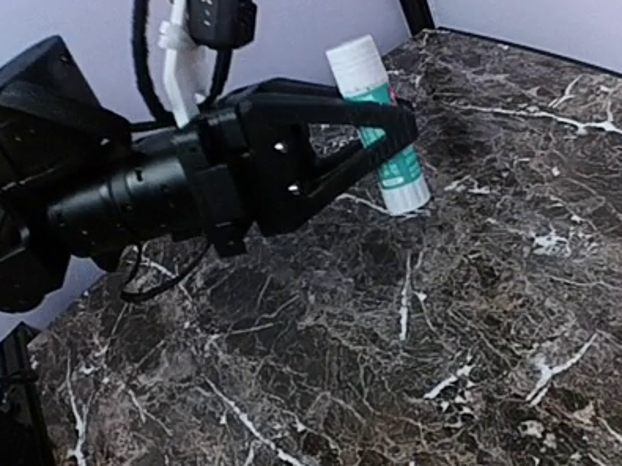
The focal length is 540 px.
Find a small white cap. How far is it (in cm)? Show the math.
Location: (355, 63)
Endpoints: (333, 75), (379, 58)
Apparent size = √((379 - 333)² + (75 - 58)²) = 49 px
True size ≈ 2.3 cm
Depth = focal length · true size / apparent size = 540 · 2.3 / 49 = 25.3 cm
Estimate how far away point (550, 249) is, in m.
0.414
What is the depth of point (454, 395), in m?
0.366
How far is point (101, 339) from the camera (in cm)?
53.6
